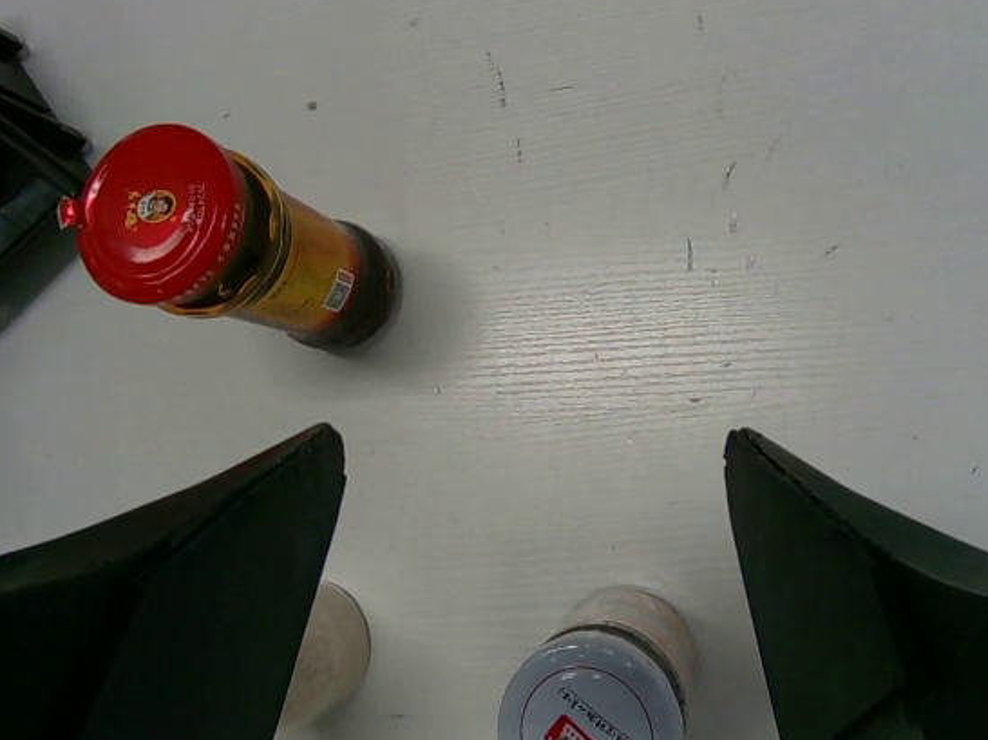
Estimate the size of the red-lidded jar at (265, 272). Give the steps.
Real size ≈ 14.0 cm
Edges: (90, 178), (377, 332)
Size in pixels = √((377 − 90)² + (332 − 178)²) = 326 px
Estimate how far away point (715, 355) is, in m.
0.329
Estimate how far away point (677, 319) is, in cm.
33.5
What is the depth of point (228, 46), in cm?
41.2
